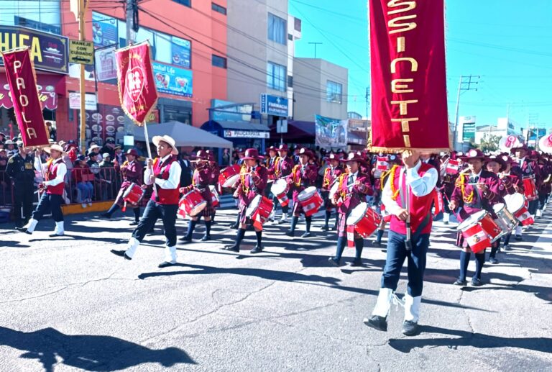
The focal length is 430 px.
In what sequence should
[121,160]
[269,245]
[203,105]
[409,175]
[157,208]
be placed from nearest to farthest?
[409,175] → [157,208] → [269,245] → [121,160] → [203,105]

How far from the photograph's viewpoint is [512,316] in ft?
16.0

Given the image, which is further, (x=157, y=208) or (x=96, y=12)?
(x=96, y=12)

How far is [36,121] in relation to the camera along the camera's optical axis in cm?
861

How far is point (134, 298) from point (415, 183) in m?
3.49

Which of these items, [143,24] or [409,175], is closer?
[409,175]

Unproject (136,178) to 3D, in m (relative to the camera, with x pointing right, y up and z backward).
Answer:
(-3.30, 0.17, -10.22)

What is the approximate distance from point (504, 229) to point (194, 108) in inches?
787

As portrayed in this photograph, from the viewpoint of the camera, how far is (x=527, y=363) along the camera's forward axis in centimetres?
377

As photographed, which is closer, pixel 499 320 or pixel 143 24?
pixel 499 320

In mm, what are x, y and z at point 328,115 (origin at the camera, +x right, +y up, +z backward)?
(4625, 6252, -38406)

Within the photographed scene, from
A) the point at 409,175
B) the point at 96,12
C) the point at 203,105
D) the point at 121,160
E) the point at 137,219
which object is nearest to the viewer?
the point at 409,175

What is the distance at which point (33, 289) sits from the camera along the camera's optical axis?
546 cm

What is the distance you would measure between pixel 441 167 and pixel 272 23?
76.3ft

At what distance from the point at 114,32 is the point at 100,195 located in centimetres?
969

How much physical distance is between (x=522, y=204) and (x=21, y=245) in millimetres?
9188

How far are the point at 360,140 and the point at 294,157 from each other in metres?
14.8

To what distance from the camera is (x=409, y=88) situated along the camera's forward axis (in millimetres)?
4203

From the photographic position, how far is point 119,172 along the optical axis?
1339cm

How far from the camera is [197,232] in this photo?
9.91 metres

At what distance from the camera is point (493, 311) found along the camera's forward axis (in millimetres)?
5047

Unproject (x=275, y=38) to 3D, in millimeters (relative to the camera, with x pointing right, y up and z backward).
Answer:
(-27, 10918, -32062)

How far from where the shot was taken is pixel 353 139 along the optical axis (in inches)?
1181
